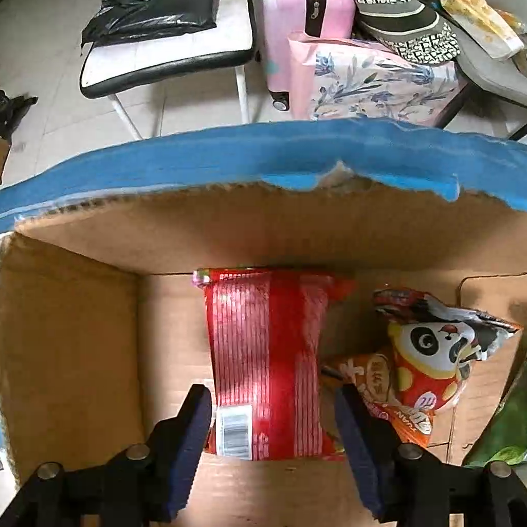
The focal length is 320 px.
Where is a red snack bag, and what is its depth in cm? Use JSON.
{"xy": [264, 317], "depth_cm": 14.0}
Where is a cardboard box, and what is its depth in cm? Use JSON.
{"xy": [102, 343], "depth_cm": 13.3}
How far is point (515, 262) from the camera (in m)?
0.14
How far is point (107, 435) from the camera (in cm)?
13.0
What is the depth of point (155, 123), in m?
0.92
